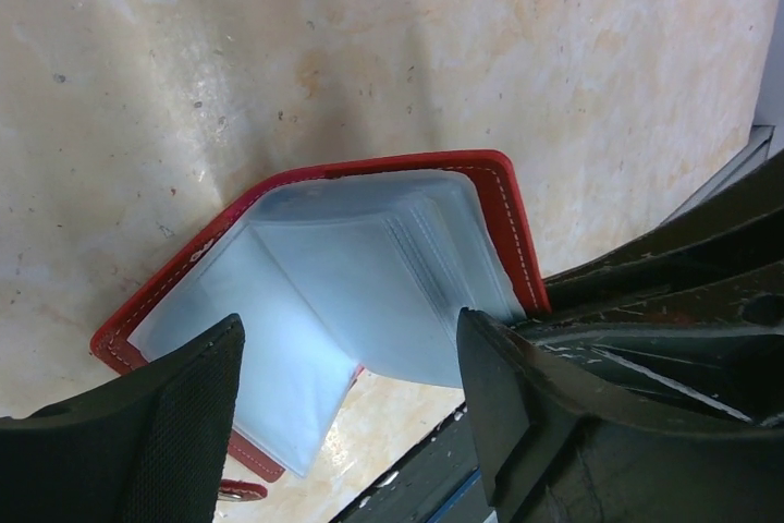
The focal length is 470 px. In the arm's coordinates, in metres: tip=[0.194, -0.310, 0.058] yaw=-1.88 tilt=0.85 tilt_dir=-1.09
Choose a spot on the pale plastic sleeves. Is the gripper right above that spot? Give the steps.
Pale plastic sleeves: at (323, 274)
Spot straight below the gripper: (318, 302)
Error right in the image ≈ -0.002 m
Error up in the image ≈ 0.012 m
Image right, in the arm's axes = (cos(yaw), sin(yaw)) = (cos(-1.88), sin(-1.88)) = (-0.304, -0.953)
Image up, in the arm's axes = (-sin(yaw), cos(yaw)) = (0.953, -0.304)
Move = error right * image right + error up * image up = -0.002 * (-0.304, -0.953) + 0.012 * (0.953, -0.304) = (0.012, -0.002) m
Goal = tip + move = (0.194, -0.310) + (0.012, -0.002) = (0.206, -0.312) m
Length of the move = sqrt(0.012^2 + (-0.002)^2) = 0.012 m
Lined up (within 0.02 m)? 0.012 < 0.02, so yes
